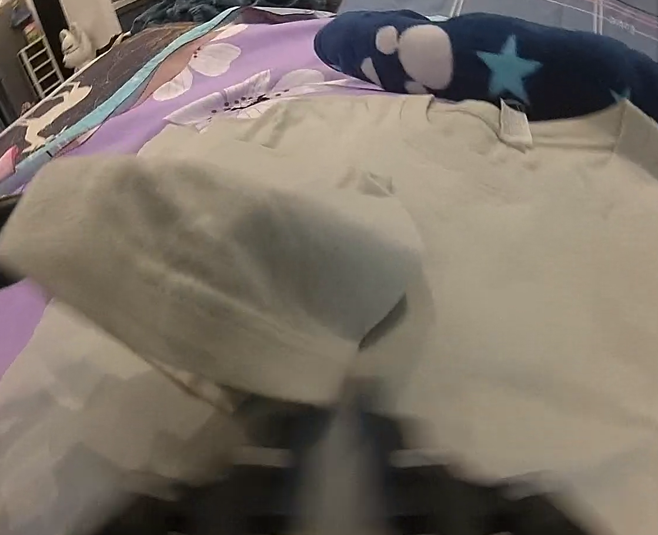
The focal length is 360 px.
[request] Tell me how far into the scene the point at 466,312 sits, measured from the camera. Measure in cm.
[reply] Depth: 13.3 centimeters.
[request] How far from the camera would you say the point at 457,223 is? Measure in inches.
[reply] Depth: 6.5 inches.
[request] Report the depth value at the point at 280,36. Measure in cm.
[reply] About 51.6 centimeters.
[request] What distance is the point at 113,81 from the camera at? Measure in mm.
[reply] I'd say 553 millimeters.
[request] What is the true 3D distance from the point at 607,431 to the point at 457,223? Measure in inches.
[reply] roughly 4.5 inches
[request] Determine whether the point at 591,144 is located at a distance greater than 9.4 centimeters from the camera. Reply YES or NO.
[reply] YES
